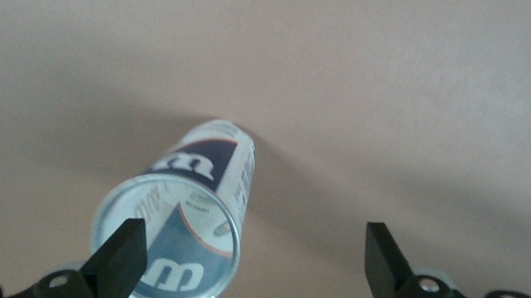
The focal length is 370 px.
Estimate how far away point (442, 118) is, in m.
0.396
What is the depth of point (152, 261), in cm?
24.0
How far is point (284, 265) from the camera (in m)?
0.410
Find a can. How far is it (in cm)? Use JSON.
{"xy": [192, 175], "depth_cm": 22.6}
